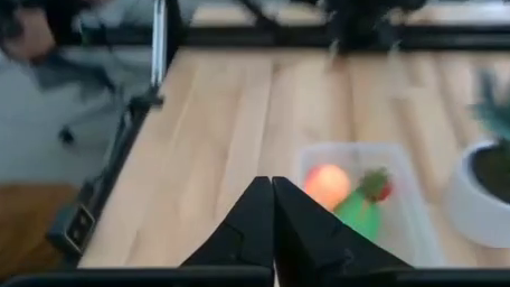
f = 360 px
Input: would the small strawberry be more than 2 cm across
a. No b. Yes
Output: b
